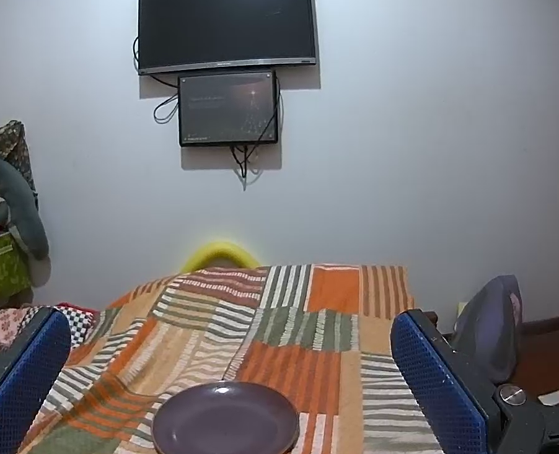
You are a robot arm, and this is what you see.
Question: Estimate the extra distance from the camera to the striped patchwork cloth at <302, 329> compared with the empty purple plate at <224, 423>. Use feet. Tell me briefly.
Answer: 0.8 ft.

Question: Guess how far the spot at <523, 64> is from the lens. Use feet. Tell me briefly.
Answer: 4.7 ft or so.

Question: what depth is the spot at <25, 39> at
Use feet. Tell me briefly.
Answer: Estimated at 4.7 ft.

